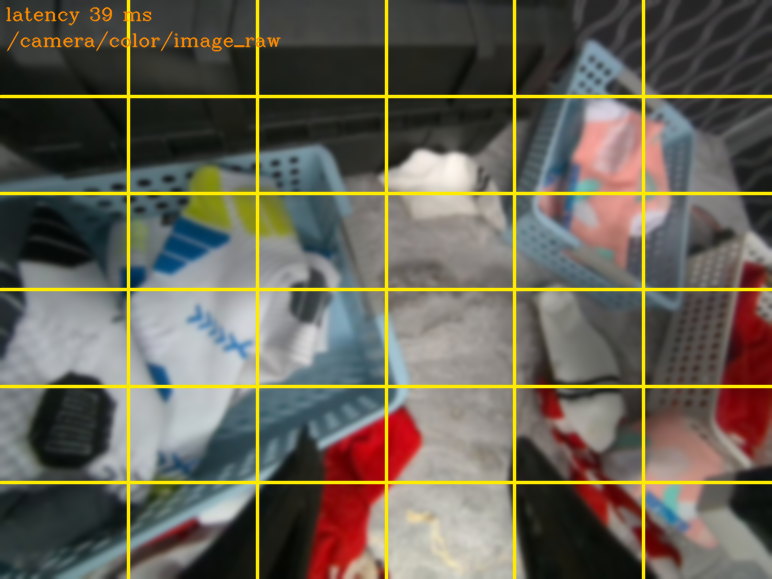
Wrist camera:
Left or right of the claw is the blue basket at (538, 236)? I'd say right.
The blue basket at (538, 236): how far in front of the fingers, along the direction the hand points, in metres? Close to 0.282 meters.
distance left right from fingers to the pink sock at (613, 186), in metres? 0.247 meters right.
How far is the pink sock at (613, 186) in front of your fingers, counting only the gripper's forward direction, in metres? I'd say 0.349 meters.
